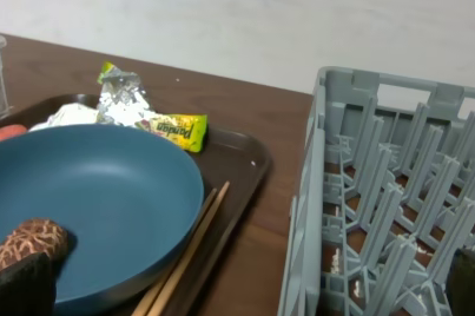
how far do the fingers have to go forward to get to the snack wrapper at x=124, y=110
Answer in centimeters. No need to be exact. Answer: 35 centimeters.
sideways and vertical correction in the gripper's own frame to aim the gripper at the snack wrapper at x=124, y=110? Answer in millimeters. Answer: Left: 152 millimeters, then down: 77 millimeters.
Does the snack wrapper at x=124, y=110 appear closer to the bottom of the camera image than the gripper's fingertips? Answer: No.
